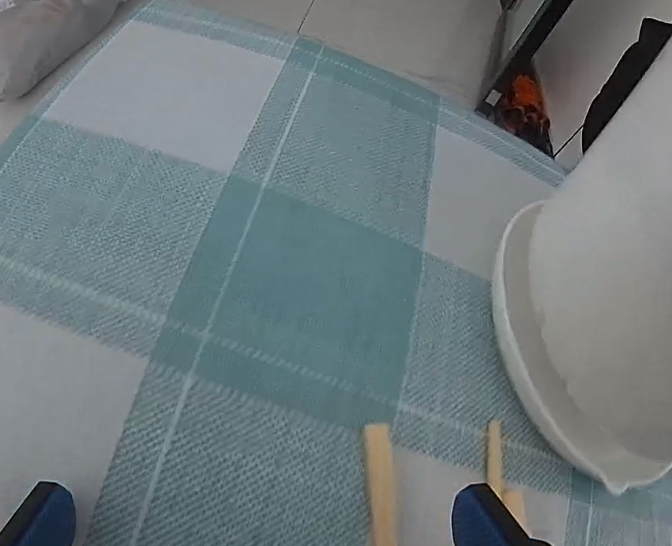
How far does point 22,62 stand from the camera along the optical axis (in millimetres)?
596

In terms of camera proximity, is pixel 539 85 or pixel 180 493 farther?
pixel 539 85

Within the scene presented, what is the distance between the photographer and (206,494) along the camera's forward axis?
10.9 centimetres

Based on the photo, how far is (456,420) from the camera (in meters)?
0.142

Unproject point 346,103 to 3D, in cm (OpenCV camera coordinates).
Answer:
(0.6, -7.1, 19.7)

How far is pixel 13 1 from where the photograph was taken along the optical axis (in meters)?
0.604

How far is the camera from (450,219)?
18.3 cm

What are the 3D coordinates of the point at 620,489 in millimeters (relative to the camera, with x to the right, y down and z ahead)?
(99, 66, 132)

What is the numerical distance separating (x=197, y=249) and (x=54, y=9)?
2.572 ft

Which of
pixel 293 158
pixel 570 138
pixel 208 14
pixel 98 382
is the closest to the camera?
pixel 98 382

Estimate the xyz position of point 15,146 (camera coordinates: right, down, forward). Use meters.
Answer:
(-0.107, -0.049, 0.139)

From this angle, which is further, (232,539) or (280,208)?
(280,208)

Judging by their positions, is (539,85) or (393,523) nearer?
(393,523)

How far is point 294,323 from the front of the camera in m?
0.140

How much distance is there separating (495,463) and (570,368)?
0.037 metres

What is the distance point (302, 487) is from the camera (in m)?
0.118

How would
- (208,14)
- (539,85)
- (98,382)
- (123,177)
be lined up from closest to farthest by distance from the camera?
(98,382) → (123,177) → (208,14) → (539,85)

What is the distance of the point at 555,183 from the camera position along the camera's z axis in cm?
22.3

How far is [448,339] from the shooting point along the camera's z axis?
0.510 feet

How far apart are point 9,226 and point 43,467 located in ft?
0.247

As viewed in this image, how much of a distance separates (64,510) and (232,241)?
9.1 cm

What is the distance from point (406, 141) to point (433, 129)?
21 mm

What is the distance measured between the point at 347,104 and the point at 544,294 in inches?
4.38
